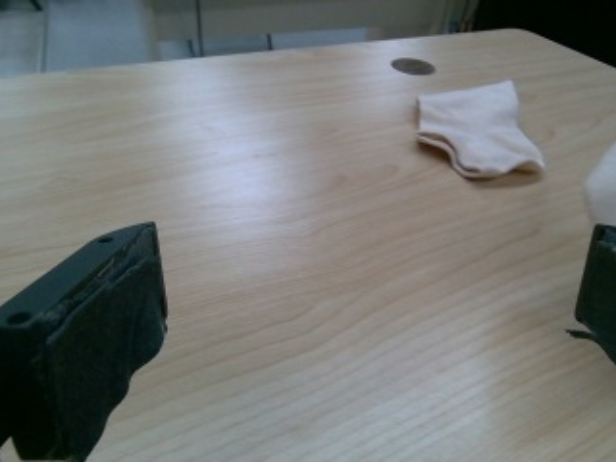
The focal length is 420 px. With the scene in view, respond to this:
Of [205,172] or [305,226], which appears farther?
[205,172]

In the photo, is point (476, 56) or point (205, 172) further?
point (476, 56)

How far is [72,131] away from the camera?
318 millimetres

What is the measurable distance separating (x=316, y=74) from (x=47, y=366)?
40.9cm

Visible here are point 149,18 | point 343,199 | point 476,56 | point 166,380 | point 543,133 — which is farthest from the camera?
point 149,18

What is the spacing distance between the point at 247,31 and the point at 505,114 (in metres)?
1.339

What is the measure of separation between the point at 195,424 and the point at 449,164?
0.800ft

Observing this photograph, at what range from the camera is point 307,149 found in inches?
12.46

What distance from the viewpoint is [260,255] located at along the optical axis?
232mm

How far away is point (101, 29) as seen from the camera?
2.255 metres

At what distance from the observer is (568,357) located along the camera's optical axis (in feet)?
0.624

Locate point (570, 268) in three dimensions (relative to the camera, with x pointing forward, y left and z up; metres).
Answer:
(0.234, -0.152, -0.022)

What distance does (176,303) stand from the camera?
20.5 cm

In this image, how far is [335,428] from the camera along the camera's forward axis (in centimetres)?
16.4

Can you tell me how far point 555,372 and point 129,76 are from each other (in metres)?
0.407

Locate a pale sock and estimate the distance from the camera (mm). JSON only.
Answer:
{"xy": [480, 129], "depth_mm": 325}

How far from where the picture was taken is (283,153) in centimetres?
31.0

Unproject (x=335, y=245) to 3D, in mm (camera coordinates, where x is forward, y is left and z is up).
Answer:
(240, -16, -8)
